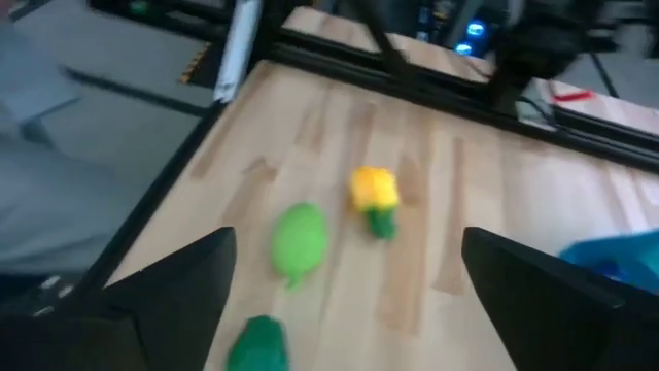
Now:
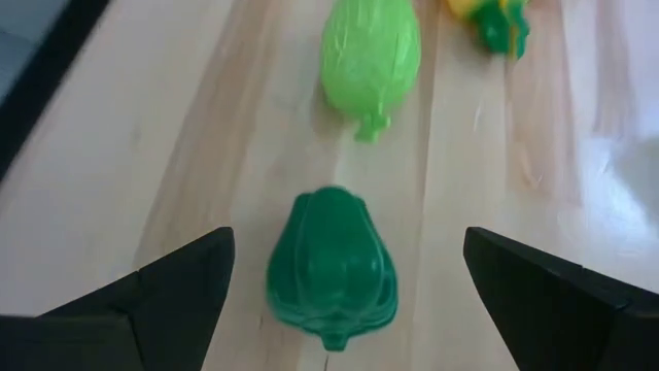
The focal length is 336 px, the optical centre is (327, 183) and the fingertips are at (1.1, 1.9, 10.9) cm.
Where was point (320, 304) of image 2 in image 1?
out of view
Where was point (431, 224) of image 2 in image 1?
[325, 340]
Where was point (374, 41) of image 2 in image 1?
[297, 240]
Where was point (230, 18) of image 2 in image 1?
[229, 206]
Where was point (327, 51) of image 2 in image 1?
[275, 240]
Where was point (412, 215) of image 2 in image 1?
[314, 334]
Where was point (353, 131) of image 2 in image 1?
[285, 283]
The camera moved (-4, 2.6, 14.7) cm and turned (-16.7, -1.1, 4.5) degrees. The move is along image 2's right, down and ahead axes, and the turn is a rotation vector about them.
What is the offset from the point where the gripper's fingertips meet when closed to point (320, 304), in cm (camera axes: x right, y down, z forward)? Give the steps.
Same point in image 1: out of view, so can't triangulate
Estimated depth ≈ 10.4 cm
Right of the camera = (x - centre x) × depth / focal length = (320 - 327) × 10.4 / 336 = -0.2 cm
Down from the camera = (y - centre y) × depth / focal length = (304 - 183) × 10.4 / 336 = 3.7 cm
Offset = (right, down, depth) - fingertips = (-0.2, 3.7, 10.4) - (1.1, 1.9, 10.9) = (-1.3, 1.8, -0.5) cm
Is that point where the fingertips would close? maybe
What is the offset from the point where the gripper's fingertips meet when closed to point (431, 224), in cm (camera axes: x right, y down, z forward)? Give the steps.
Same point in image 1: (325, 340)
Lens distortion: small
With the camera's turn undone = (325, 340) rotated by (16.7, 1.1, -4.5) degrees = (339, 232)
Parallax in x = 339 - 431 = -92 px
Pixels from centre = 339 - 327 = 12 px
Depth = (focal length × move right - pixels from centre × move ahead) / parallax = (336 × (-4) - 12 × 14.7) / (-92) = (-1344 - 176.4) / (-92) = -1520.4 / (-92) = 16.5 cm
Right of the camera = (x - centre x) × depth / focal length = (431 - 327) × 16.5 / 336 = 5.1 cm
Down from the camera = (y - centre y) × depth / focal length = (224 - 183) × 16.5 / 336 = 2.0 cm
Offset = (right, down, depth) - fingertips = (5.1, 2.0, 16.5) - (1.1, 1.9, 10.9) = (4.0, 0.1, 5.6) cm
Is that point where the fingertips would close? no
